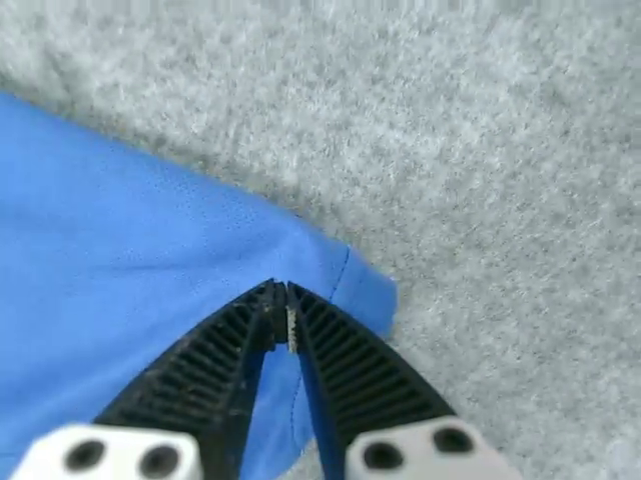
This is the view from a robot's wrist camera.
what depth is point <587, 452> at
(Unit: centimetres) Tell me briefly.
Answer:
Somewhere near 20.5 cm.
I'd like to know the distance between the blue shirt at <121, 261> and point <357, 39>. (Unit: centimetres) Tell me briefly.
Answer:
Roughly 10.7 cm in a straight line.
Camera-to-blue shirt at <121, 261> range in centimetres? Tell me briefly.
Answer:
Close to 15.5 cm.
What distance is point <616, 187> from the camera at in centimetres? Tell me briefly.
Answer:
Roughly 16.6 cm from the viewpoint.
